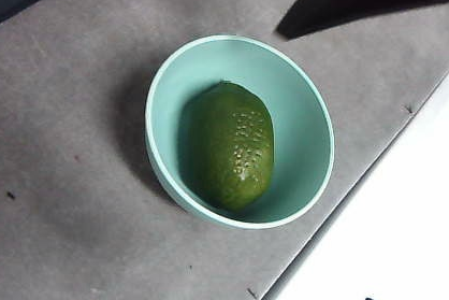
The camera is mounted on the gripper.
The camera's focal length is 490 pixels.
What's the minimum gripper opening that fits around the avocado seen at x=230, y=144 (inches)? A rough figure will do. 2 in
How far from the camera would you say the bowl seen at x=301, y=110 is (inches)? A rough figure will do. 13 in
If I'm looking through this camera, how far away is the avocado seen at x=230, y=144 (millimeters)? 283 mm
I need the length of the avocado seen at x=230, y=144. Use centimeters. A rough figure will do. 8 cm
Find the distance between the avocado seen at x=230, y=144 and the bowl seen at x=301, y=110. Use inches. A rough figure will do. 3 in
